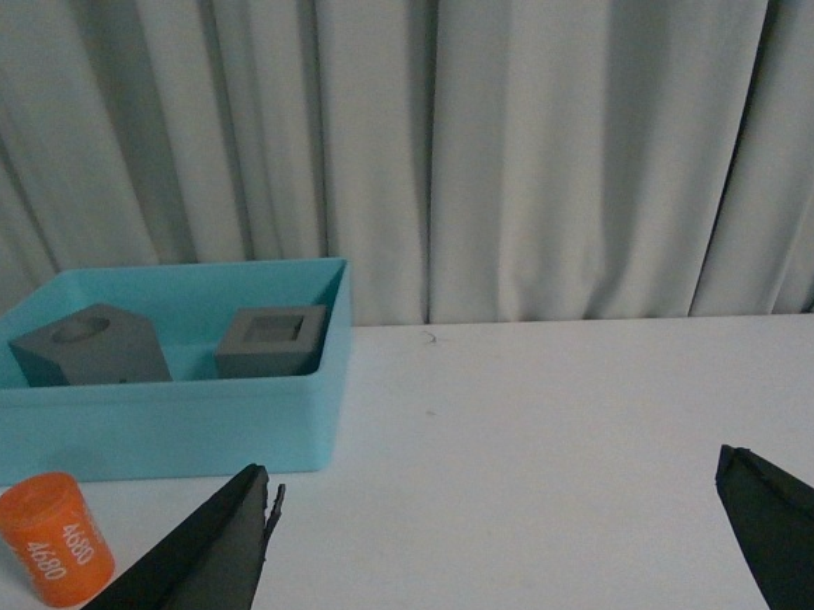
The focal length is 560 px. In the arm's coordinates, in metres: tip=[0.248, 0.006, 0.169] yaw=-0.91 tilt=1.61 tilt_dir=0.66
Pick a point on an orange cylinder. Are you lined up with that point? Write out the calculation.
Orange cylinder: at (54, 557)
Going straight down, the gripper lands: below the picture
Offset right in the picture ≈ -0.251 m
Offset up in the picture ≈ 0.169 m
Picture right, in the arm's axes = (cos(yaw), sin(yaw)) = (cos(-0.91), sin(-0.91)) = (0.614, -0.790)
Picture up, in the arm's axes = (-sin(yaw), cos(yaw)) = (0.790, 0.614)
Move = offset right × picture right + offset up × picture up = -0.251 × (0.614, -0.790) + 0.169 × (0.790, 0.614) = (-0.021, 0.302) m
Target = tip + move = (0.248, 0.006) + (-0.021, 0.302) = (0.227, 0.308) m
Length of the move = √((-0.021)² + 0.302²) = 0.303 m
Lined up (within 0.02 m)? 0.303 ≥ 0.02, so no
